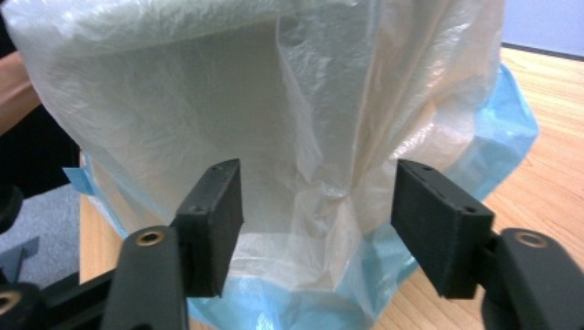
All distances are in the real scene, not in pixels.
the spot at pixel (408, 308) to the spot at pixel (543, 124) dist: 245 millimeters
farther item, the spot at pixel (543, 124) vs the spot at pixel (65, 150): the spot at pixel (65, 150)
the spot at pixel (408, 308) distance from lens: 192 millimeters
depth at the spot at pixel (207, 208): 70 millimeters
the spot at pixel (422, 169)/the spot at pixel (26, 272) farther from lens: the spot at pixel (26, 272)
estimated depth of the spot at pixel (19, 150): 1060 millimeters
